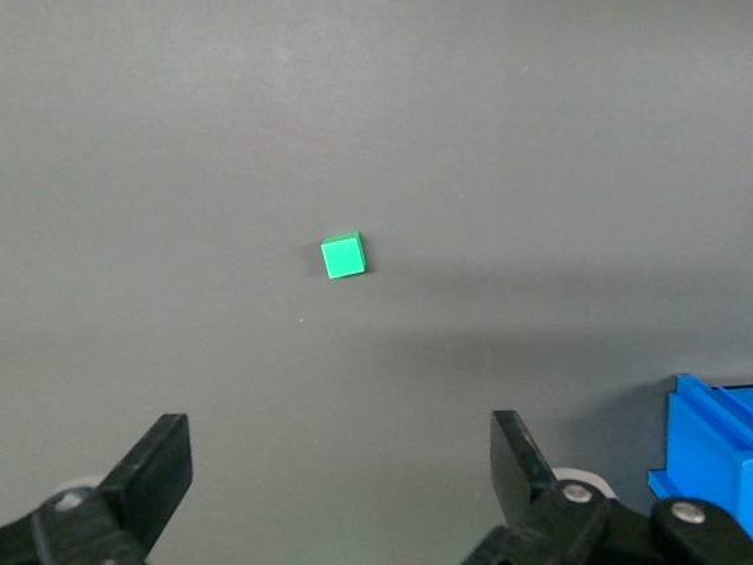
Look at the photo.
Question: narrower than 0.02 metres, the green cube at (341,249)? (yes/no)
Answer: no

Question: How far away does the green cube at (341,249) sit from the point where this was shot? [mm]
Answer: 505

